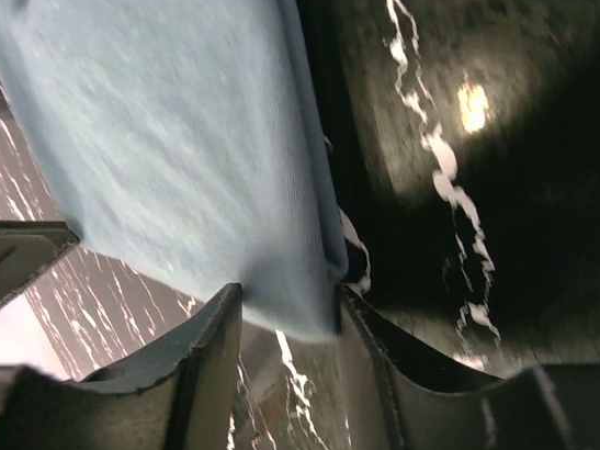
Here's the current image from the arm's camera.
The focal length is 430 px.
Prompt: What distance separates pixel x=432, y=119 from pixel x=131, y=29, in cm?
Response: 11 centimetres

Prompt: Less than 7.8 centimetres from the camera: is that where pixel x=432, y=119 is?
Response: no

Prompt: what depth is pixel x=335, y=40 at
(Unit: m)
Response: 0.11 metres

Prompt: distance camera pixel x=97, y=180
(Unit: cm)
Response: 22 centimetres

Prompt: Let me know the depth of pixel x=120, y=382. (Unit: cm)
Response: 7 centimetres

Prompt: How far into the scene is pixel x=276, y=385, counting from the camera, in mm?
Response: 213 millimetres

